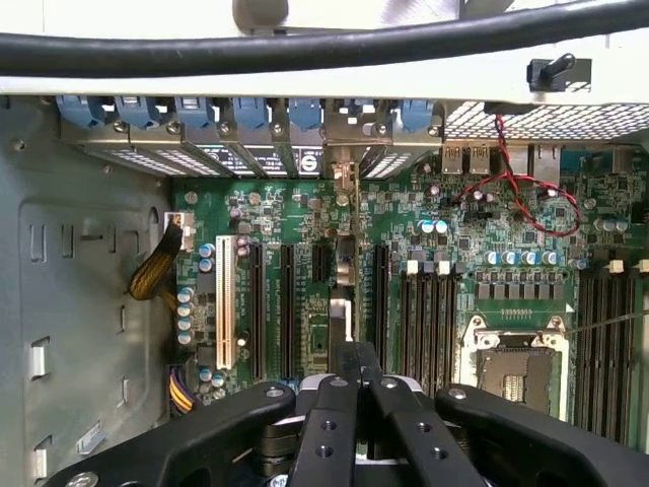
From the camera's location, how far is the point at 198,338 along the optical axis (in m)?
0.267

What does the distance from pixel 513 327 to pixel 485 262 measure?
0.162 ft

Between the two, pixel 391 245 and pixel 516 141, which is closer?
pixel 516 141

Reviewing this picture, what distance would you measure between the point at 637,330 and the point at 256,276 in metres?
0.267

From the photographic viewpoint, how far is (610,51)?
11.6 centimetres

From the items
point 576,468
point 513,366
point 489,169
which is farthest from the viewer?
point 513,366

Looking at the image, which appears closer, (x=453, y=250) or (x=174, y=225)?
(x=174, y=225)

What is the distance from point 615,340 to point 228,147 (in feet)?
0.939

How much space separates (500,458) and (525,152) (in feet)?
0.647

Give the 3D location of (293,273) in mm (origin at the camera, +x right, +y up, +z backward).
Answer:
(-20, -17, -262)

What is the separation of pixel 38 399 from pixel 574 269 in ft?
1.012

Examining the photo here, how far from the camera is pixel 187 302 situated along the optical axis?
262 mm

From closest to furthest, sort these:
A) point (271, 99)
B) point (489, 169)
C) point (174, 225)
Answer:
point (271, 99)
point (174, 225)
point (489, 169)

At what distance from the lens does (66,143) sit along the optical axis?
15.4 centimetres

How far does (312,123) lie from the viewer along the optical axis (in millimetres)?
147

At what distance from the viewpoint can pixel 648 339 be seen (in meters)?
0.275

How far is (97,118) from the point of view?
5.65 inches

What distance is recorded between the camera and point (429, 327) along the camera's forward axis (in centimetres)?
27.0

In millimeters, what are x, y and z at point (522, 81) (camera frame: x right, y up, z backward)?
(58, 49, -116)

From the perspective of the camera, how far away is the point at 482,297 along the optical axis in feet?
0.866

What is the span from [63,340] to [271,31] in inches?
9.22

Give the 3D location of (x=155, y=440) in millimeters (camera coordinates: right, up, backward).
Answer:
(-35, -41, -83)

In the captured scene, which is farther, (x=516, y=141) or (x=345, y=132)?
(x=516, y=141)
